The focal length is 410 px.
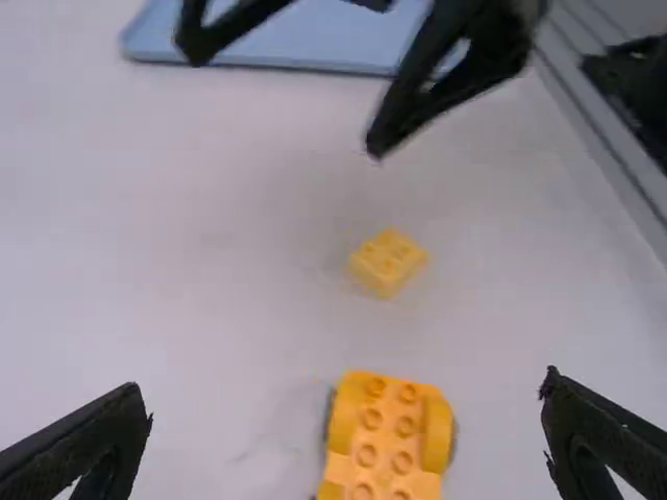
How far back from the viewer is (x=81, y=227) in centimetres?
28.1

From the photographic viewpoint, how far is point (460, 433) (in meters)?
0.212

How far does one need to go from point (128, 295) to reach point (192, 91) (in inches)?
9.58

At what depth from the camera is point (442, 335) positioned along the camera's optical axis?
24.8 centimetres

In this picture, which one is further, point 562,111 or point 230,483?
point 562,111

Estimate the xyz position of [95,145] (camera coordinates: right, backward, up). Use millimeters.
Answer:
(-208, -339, 92)

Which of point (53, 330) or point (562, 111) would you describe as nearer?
point (53, 330)

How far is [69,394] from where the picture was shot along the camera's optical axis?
20.9 cm

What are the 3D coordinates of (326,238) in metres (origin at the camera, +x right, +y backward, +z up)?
(-0.011, -0.292, 0.011)

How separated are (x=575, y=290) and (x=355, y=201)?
0.554 feet

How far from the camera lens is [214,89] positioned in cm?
40.9

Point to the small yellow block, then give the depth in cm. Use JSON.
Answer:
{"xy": [387, 263], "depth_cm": 25.8}

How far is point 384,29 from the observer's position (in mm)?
524

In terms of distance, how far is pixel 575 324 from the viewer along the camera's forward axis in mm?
260

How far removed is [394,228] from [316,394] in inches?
5.37

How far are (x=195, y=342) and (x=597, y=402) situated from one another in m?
0.206

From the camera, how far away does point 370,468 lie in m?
0.175

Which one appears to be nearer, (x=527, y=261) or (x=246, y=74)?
(x=527, y=261)
